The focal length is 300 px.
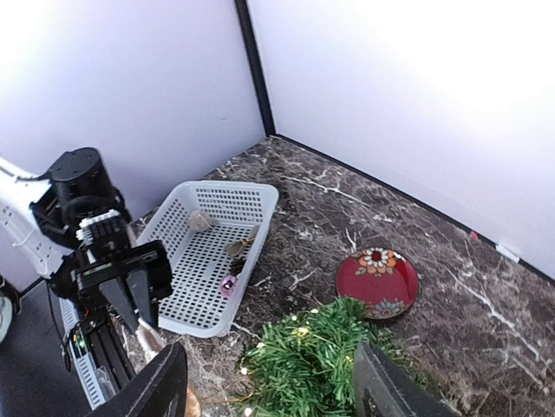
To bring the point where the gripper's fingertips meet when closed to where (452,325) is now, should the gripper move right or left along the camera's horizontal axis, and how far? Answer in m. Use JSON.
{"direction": "right", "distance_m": 0.324}

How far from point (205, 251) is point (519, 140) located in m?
0.690

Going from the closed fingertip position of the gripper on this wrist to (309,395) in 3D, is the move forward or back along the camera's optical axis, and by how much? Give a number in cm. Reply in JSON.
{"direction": "forward", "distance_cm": 11.4}

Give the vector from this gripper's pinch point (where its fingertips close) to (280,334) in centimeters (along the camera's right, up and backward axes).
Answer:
(1.0, -6.1, -16.0)

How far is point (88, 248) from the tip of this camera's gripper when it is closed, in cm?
16.9

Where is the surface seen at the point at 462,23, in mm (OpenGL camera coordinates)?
(330, 315, -364)

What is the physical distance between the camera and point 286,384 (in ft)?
0.686

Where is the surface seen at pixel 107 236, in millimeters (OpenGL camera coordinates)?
(-119, -20, -197)

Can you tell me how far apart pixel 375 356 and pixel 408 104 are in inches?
24.00

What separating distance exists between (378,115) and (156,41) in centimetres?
59.5

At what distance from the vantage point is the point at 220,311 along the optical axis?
548 millimetres

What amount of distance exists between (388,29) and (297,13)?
26.0cm

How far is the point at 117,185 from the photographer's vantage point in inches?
30.30

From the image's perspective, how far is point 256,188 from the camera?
25.15 inches

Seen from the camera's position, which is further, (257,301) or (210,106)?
(210,106)

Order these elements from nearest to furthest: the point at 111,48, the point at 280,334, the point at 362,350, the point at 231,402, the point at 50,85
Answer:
the point at 362,350, the point at 280,334, the point at 231,402, the point at 50,85, the point at 111,48

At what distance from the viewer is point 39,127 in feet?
1.826

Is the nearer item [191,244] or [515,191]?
[515,191]

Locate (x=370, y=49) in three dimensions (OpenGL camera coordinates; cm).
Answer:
(21.7, 34.2, -55.0)

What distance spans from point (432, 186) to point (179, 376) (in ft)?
2.252

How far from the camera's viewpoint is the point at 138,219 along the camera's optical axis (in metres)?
0.806

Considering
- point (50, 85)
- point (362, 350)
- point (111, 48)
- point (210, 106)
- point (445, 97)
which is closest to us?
point (362, 350)

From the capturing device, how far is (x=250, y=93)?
0.930 m

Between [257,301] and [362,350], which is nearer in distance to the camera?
[362,350]

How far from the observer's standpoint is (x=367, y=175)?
0.757 meters

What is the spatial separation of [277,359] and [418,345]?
1.072 ft

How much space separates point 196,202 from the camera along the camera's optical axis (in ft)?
2.348
